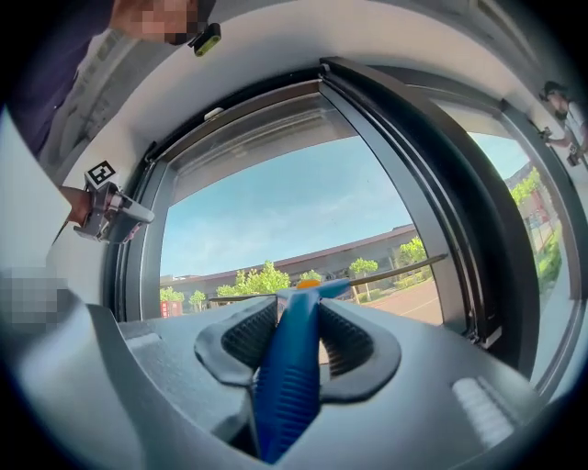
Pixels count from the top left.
- 3D dist the spot at pixel <194, 137> to the spot at pixel <189, 145>: 0.070 m
- distance from camera to the spot at pixel <194, 137>: 0.418 m
- the spot at pixel <298, 105> distance from the spot at pixel <279, 333>: 0.634 m
- the spot at pixel <279, 333>/the spot at pixel <298, 105> closer to camera: The spot at pixel <279, 333>
